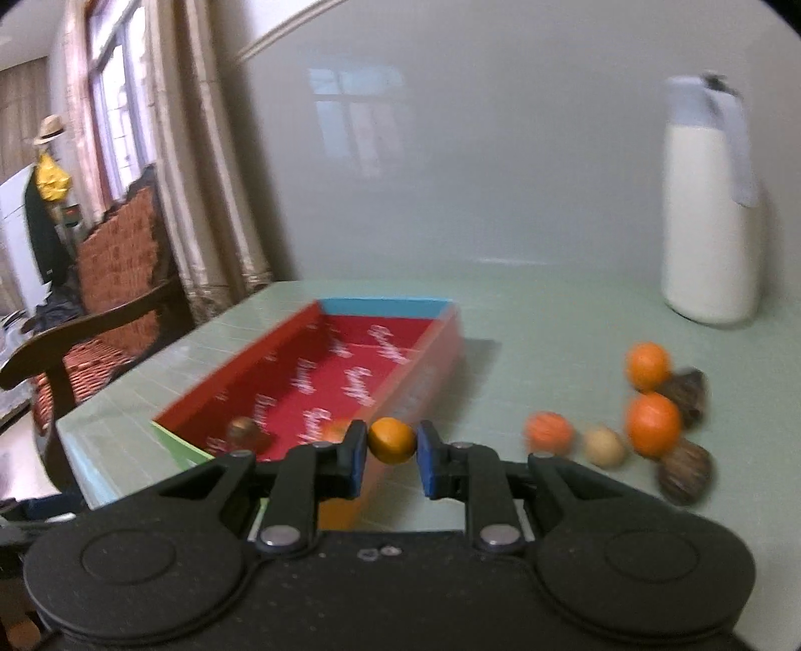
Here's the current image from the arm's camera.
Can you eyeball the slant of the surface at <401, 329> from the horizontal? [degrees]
86 degrees
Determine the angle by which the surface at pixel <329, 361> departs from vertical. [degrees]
88 degrees
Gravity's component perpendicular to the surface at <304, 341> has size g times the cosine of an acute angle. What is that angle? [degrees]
83 degrees
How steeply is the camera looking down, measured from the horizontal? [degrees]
24 degrees
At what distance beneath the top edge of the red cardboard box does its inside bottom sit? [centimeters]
5.4 centimeters
